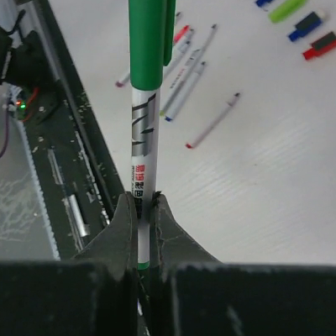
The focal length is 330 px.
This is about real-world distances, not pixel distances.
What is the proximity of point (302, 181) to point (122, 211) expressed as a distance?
0.266 meters

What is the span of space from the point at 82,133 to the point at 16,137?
0.174 m

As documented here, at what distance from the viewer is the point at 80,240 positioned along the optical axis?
0.485 meters

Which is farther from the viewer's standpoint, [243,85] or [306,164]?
[243,85]

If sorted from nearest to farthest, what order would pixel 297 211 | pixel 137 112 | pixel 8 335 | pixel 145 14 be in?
pixel 8 335 < pixel 145 14 < pixel 137 112 < pixel 297 211

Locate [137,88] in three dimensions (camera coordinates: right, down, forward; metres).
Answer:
(-0.010, -0.026, 0.105)

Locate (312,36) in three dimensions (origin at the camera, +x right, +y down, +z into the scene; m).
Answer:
(0.152, -0.138, 0.348)

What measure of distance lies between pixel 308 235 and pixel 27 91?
52.0cm

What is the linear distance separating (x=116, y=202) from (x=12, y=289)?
44.3cm

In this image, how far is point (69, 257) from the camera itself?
0.493m

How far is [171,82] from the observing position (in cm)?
43.8

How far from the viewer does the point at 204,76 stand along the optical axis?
0.411 meters

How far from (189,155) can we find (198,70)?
0.359 feet

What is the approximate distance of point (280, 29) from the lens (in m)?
0.368

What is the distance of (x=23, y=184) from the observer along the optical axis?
58.0 cm

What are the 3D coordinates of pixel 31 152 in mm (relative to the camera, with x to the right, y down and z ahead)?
(-247, -28, 578)

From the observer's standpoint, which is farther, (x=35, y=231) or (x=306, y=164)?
(x=35, y=231)

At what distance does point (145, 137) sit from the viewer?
0.381 ft

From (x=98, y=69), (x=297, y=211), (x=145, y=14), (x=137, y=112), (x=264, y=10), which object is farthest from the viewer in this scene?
(x=98, y=69)

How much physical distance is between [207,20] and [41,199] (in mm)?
382

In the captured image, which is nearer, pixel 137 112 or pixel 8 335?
pixel 8 335

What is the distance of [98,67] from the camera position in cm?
52.1

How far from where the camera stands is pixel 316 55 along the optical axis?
13.45 inches
